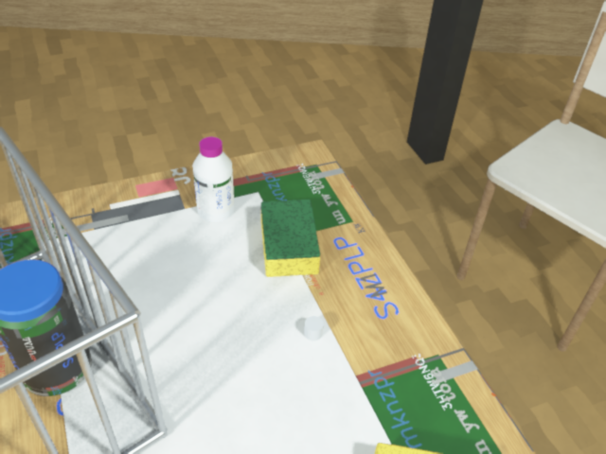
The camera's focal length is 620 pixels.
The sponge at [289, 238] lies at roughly 81.0 cm from the camera.
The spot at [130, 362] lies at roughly 61.4 cm from the camera.
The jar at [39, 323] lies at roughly 59.1 cm from the camera.
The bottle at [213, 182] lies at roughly 83.2 cm from the camera.
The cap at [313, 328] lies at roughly 73.1 cm from the camera.
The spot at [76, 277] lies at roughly 68.8 cm from the camera.
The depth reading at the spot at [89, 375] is 51.0 cm.
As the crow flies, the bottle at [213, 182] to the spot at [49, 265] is 27.0 cm.
